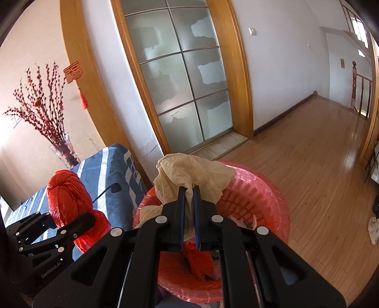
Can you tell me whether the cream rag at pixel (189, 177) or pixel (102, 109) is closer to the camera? the cream rag at pixel (189, 177)
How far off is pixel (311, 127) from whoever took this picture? 146.1 centimeters
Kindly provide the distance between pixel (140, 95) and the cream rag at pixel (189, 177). 89.9 centimeters
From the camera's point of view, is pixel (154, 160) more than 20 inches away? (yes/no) yes
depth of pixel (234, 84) 135.2 centimeters
